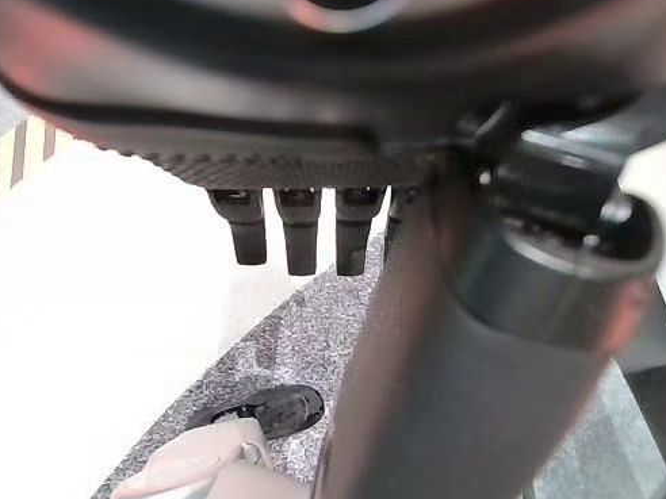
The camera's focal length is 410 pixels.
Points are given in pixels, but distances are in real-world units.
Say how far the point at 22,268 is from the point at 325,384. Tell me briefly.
About 46.3 cm.
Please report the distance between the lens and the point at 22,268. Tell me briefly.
Roughly 57.9 cm.
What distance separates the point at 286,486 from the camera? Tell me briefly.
Roughly 21.0 cm.
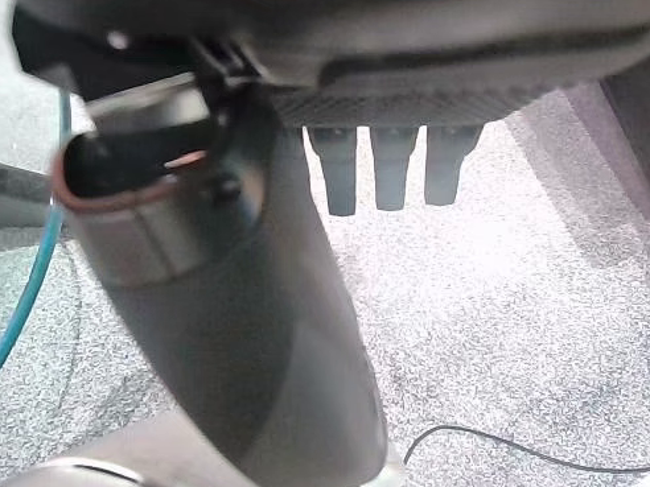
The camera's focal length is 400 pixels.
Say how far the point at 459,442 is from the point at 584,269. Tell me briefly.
About 32.4 cm.
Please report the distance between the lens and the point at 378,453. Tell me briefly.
Roughly 9.6 cm.
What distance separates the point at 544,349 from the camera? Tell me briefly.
Roughly 56.5 cm.
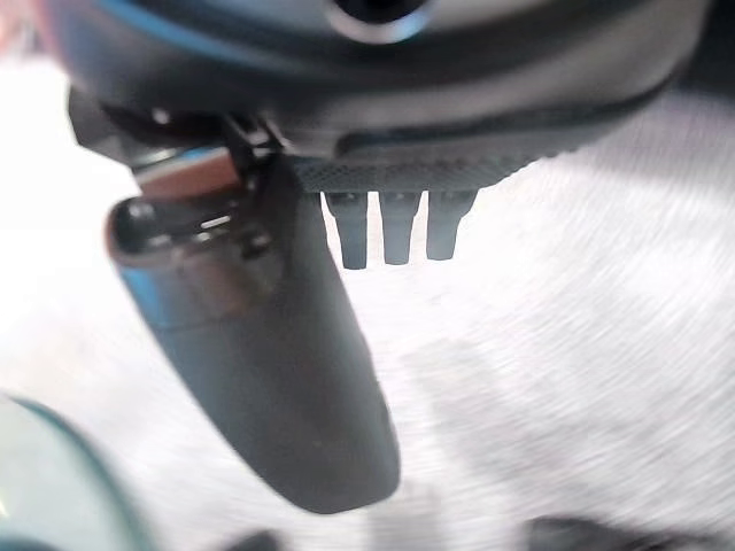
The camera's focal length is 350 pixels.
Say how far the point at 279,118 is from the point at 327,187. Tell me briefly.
About 2.4 cm.
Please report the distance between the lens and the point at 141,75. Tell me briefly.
Roughly 4.2 cm.
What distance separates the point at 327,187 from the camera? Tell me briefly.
Roughly 7.2 cm.
